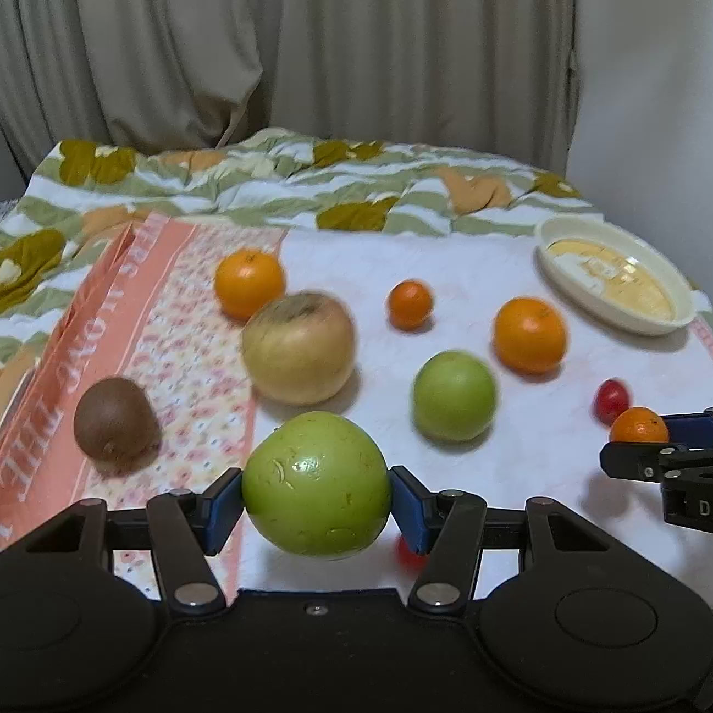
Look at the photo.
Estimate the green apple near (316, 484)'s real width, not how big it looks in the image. 50 mm, roughly.
